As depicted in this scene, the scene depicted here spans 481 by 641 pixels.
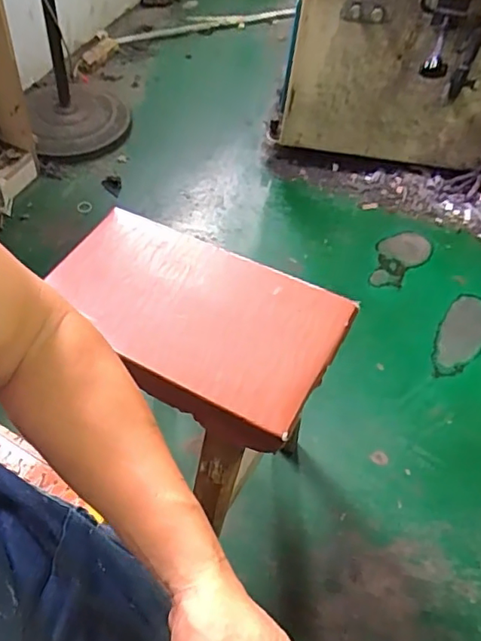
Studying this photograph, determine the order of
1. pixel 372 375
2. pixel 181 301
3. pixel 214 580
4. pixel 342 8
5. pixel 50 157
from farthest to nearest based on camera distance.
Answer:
pixel 50 157 → pixel 342 8 → pixel 372 375 → pixel 181 301 → pixel 214 580

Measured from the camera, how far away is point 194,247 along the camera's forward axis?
760 millimetres

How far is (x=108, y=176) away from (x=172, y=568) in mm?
1561

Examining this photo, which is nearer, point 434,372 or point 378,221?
point 434,372

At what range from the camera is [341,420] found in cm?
119.2

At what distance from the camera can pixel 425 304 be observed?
148.8 centimetres

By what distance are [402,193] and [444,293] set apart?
39.6 centimetres

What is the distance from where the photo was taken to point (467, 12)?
152.3cm

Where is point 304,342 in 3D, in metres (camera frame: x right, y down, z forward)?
(0.072, 0.031, 0.678)

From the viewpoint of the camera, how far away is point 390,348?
1.360 meters

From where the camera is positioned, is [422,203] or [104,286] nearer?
[104,286]

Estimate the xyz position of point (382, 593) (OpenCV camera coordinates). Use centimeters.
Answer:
(24.9, 48.7, 97.5)

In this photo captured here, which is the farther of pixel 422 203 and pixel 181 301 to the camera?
pixel 422 203

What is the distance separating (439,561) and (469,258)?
86.3 centimetres

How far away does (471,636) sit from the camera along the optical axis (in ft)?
3.127

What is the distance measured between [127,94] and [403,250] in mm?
1144

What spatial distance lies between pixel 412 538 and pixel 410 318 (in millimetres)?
571

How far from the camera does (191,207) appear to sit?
5.475 feet

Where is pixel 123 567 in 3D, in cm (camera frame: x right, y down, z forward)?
(-9.6, 20.3, 42.1)

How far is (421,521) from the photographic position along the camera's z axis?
1.081m

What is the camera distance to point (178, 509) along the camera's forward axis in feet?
1.131

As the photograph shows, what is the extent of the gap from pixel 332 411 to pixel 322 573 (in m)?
0.341

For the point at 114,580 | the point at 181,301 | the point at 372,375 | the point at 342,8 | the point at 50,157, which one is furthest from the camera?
the point at 50,157
